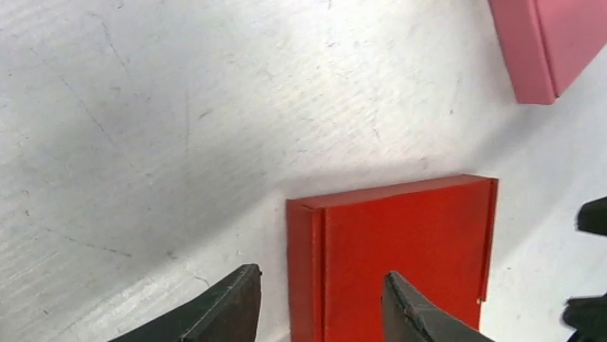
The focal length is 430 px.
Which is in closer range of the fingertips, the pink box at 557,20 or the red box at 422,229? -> the red box
